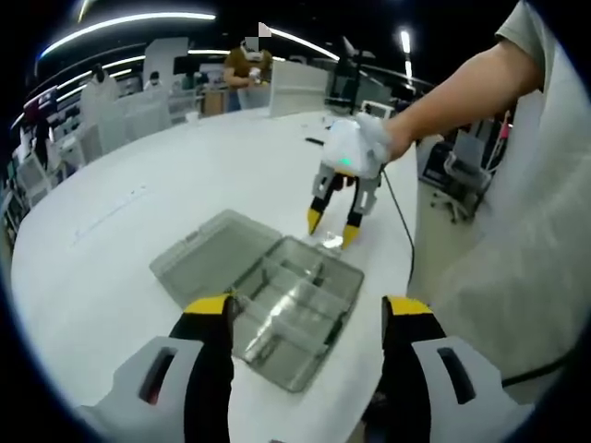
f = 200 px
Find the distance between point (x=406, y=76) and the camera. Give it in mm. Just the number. 3681
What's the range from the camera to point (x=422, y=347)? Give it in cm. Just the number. 5.4
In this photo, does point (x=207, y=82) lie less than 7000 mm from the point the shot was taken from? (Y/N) Y
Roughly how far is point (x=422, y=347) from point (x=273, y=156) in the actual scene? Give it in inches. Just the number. 23.2
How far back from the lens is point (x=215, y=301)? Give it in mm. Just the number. 95
